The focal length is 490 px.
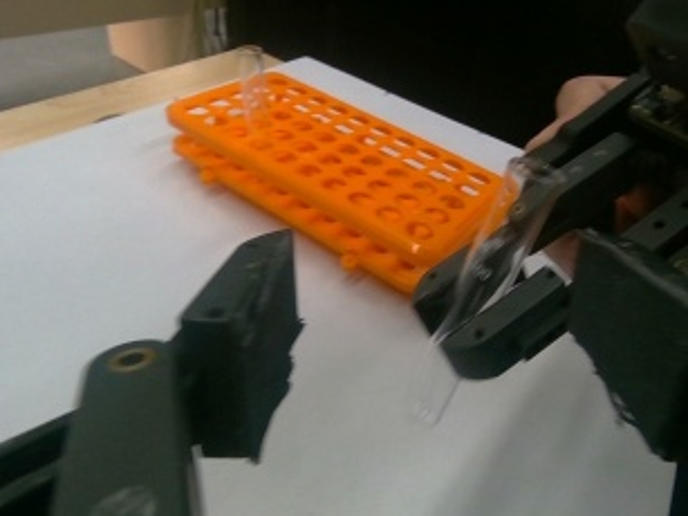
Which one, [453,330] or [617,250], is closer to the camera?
[617,250]

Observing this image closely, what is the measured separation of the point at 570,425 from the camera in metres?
0.261

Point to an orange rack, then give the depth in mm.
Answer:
(337, 169), 339 mm

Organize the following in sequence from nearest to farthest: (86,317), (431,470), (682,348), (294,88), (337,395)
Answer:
(682,348) < (431,470) < (337,395) < (86,317) < (294,88)

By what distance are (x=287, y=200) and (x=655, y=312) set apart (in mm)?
298

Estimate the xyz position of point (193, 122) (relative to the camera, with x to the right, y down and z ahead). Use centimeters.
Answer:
(-10.9, -10.0, 36.7)

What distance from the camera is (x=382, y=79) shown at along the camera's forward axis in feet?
4.150

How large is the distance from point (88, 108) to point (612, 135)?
0.496 metres

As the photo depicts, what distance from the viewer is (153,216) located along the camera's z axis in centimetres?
35.8

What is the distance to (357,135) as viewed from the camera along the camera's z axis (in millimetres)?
381

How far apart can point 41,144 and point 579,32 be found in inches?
35.49

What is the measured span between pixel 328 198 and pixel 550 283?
0.664 feet

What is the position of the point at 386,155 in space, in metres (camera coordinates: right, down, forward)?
(0.032, -0.076, 0.362)

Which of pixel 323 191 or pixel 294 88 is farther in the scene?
pixel 294 88

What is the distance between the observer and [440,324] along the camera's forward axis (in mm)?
147

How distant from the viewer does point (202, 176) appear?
1.232 feet

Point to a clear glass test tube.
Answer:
(482, 281)

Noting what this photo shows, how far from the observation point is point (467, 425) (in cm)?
25.7

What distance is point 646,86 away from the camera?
0.520 feet
